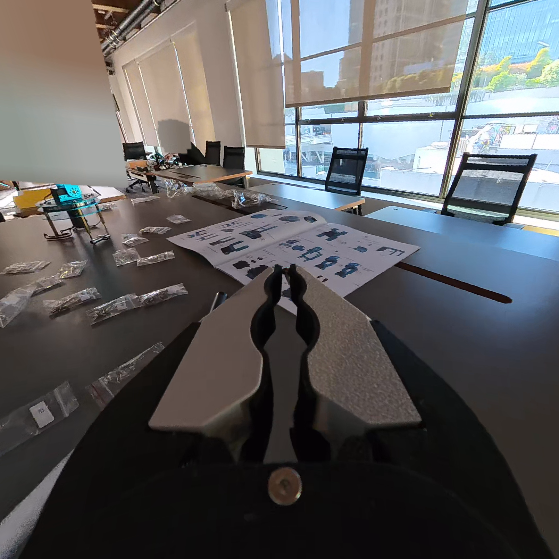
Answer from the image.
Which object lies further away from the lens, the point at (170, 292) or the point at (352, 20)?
The point at (352, 20)
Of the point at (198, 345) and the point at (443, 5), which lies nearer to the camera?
The point at (198, 345)
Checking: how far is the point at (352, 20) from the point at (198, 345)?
454.9 cm
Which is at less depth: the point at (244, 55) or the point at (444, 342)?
The point at (444, 342)
